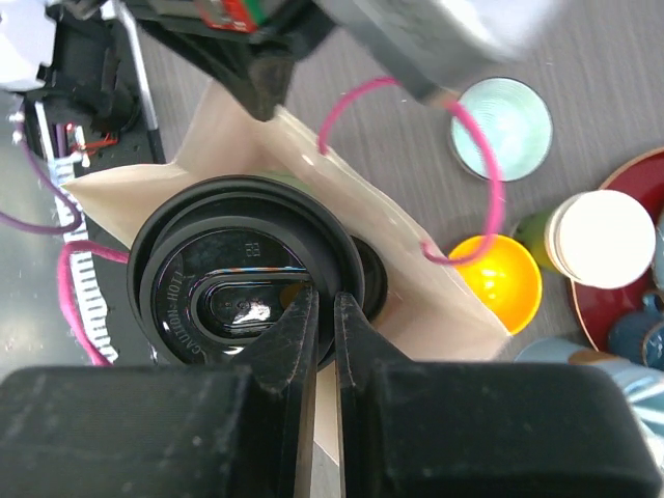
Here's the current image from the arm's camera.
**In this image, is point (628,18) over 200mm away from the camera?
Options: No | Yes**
Yes

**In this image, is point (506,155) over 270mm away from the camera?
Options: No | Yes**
Yes

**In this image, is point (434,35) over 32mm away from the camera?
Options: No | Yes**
Yes

